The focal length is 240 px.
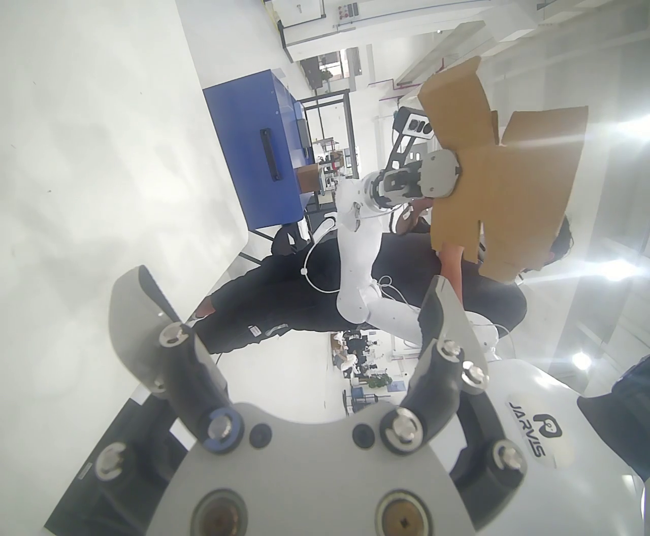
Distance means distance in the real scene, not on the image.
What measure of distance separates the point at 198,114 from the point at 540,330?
6418 millimetres

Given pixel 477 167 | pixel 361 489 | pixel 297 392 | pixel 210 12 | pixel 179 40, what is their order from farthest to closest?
pixel 297 392 > pixel 210 12 > pixel 179 40 > pixel 477 167 > pixel 361 489

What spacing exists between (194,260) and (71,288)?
21.2 centimetres

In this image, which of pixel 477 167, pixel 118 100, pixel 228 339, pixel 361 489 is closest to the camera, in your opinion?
pixel 361 489

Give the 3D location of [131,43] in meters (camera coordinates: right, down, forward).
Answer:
(-0.284, -0.347, 0.339)

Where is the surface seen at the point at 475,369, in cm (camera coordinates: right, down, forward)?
(5.3, 3.4, 7.8)

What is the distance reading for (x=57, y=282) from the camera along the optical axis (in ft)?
0.713

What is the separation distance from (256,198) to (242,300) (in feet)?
1.243

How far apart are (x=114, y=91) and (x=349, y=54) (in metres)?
7.679

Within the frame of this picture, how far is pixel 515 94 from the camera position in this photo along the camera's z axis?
4.276 meters

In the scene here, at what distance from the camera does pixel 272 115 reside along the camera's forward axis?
64.3cm

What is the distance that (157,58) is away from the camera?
396 mm

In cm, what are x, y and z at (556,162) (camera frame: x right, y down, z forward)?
(21.7, -9.5, 20.2)

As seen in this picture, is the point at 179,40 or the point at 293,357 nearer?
the point at 179,40

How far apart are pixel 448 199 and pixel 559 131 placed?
0.125m

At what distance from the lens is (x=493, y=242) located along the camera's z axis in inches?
10.40

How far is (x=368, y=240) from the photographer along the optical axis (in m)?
0.540

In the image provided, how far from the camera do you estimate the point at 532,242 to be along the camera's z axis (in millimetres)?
230

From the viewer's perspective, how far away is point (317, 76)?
6076 millimetres

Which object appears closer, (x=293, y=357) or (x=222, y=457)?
(x=222, y=457)

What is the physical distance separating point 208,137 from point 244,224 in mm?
226

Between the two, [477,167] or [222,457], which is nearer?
[222,457]

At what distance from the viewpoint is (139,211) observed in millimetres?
331
